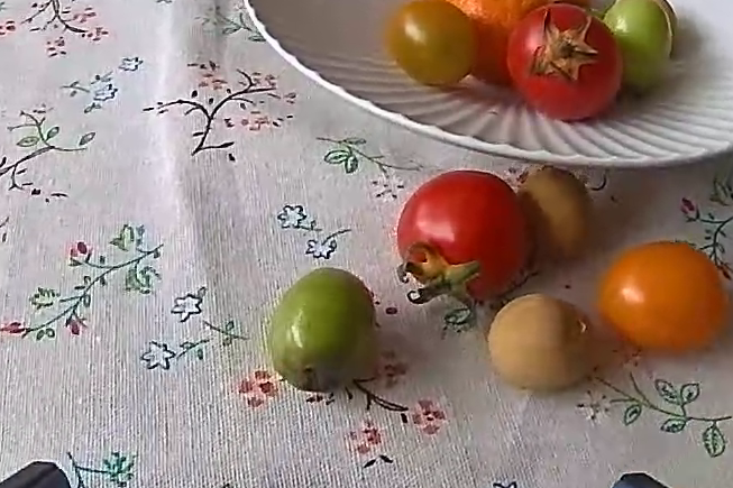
If the green tomato seen at (321,330) were picked up and set down at the orange tomato seen at (663,296), it would have traveled across the image to the right.
The side of the image the green tomato seen at (321,330) must move toward to reach the red tomato seen at (464,235) is the right.
To be horizontally centred in the photo, the longan would need to move left.
the on-screen vertical direction for getting the green tomato seen at (321,330) to the red tomato seen at (464,235) is up
In image terms, the vertical direction the orange tomato seen at (663,296) must move to reach the longan is up.
